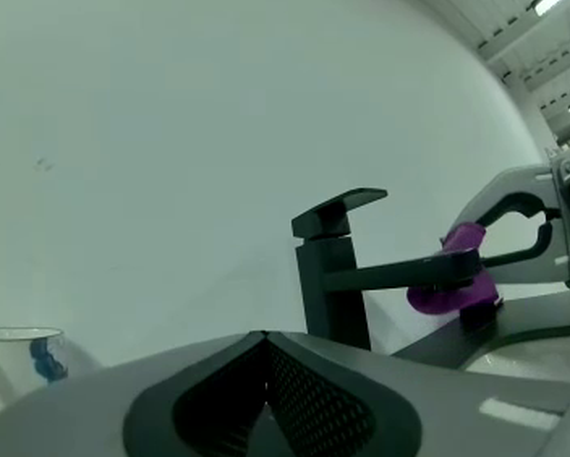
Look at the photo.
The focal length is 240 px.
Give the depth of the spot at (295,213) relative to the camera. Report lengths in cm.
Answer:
Roughly 29.6 centimeters
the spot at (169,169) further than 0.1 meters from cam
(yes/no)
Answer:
Yes
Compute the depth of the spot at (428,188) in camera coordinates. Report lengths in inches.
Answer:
Roughly 17.7 inches
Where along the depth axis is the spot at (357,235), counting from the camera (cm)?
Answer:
Roughly 33.2 centimeters
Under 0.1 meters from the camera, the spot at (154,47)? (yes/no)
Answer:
No
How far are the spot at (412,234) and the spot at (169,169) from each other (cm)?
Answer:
Roughly 37.6 centimeters
